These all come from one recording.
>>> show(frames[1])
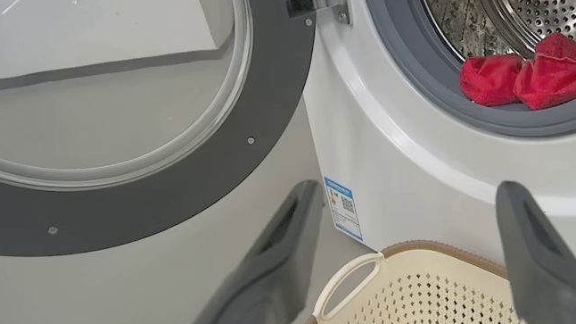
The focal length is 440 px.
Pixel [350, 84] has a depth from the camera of 21.2 in.
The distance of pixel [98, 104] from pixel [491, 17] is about 22.7 in.
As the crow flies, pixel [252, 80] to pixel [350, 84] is 4.9 in.
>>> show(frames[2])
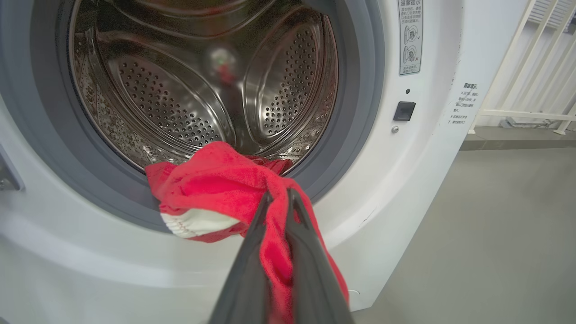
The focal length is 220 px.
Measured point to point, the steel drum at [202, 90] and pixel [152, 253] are 14.6 in apart.
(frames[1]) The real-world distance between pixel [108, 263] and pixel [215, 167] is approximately 17.7 in.
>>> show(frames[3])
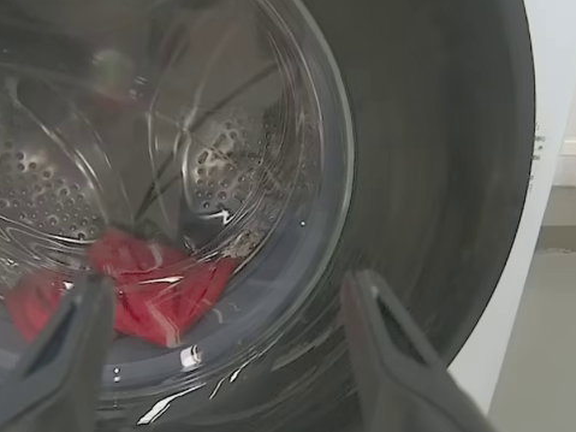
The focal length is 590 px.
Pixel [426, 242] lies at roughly 13.9 in from the camera.
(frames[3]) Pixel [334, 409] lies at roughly 15.2 in from the camera.
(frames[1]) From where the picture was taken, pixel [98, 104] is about 17.3 in away.
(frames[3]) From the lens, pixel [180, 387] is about 15.9 in away.
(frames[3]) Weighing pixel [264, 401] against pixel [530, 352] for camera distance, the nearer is pixel [264, 401].
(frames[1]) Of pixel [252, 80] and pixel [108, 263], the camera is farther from pixel [108, 263].
